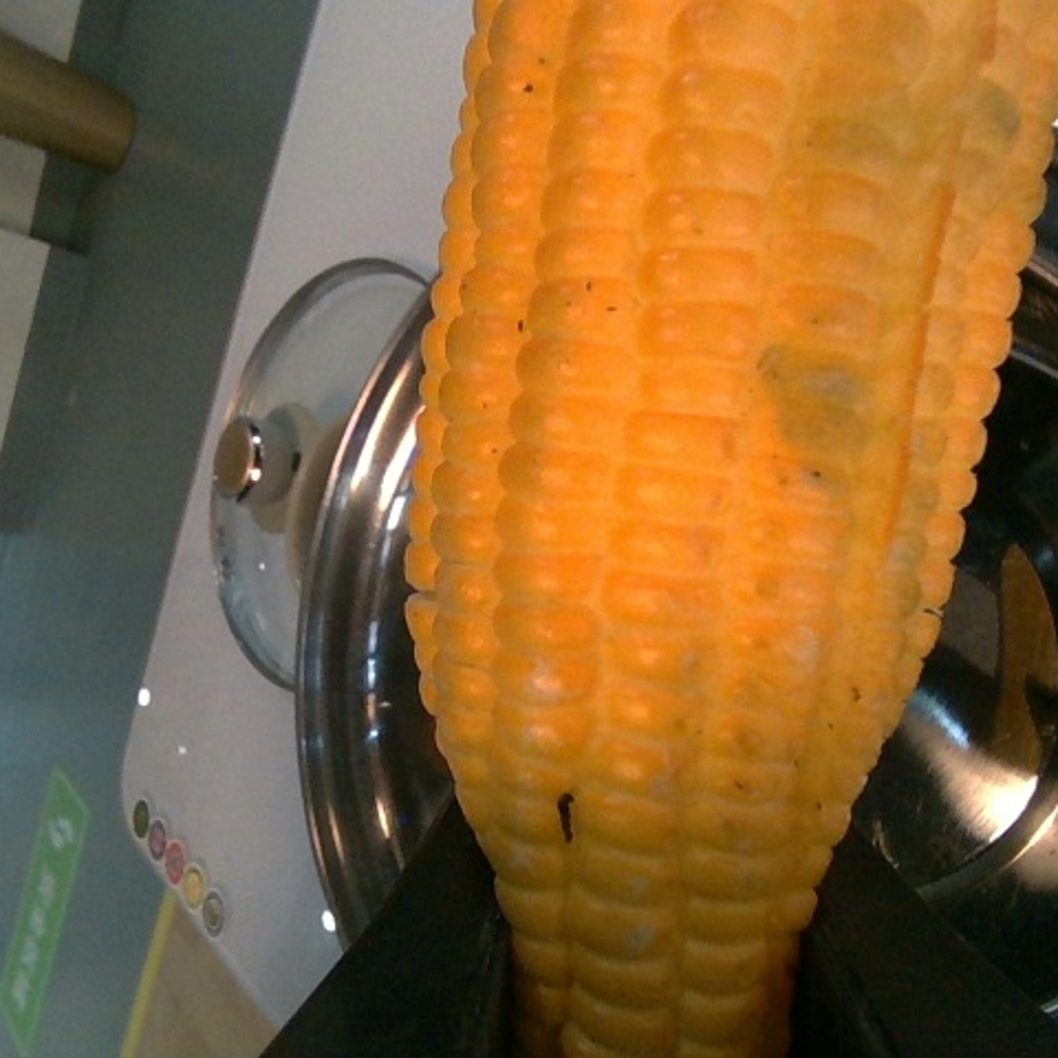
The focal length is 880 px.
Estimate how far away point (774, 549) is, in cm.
6.3
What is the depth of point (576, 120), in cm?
6.5
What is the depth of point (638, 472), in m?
0.063
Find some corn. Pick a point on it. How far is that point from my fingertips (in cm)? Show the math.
Where the fingertips would meet: pixel (622, 736), depth ≈ 10.0 cm
Corn: pixel (737, 243), depth ≈ 6.1 cm
Forward = object depth - fingertip depth = 6.1 - 10.0 = -3.9 cm
Right of the fingertips ≈ 0.5 cm
Down from the fingertips ≈ -4.3 cm
Straight-line distance = √(forward² + right² + down²) = √((-3.9)² + 0.5² + (-4.3)²) = 5.8 cm
